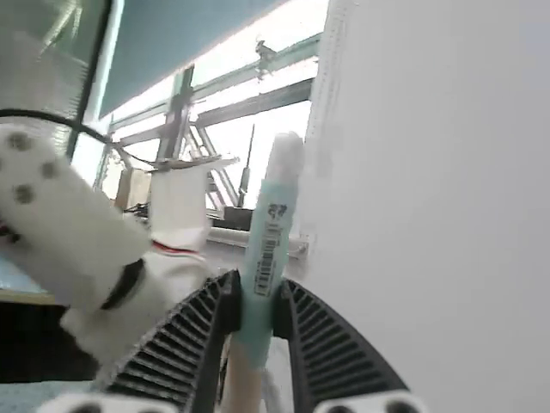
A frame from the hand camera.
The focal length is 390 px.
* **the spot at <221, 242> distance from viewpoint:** 795 mm.
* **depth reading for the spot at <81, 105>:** 2286 mm.
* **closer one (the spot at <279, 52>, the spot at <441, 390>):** The spot at <441, 390>.
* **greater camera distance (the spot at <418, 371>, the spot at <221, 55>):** The spot at <221, 55>.
